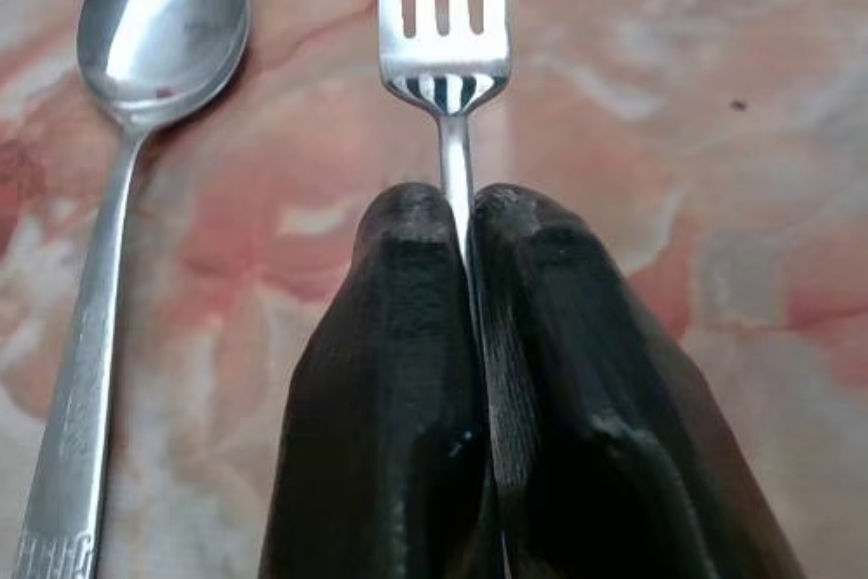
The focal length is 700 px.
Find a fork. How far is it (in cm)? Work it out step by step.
Position in the image: (449, 72)
Edges: (382, 77), (509, 73)
Apparent span = √((509 - 382)² + (77 - 73)²) = 127 px
Real span ≈ 2.1 cm
Depth = focal length × real span / apparent span = 700 × 2.1 / 127 = 11.6 cm
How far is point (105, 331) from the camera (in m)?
0.145
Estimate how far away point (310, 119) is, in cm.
16.1
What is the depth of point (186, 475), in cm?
13.1
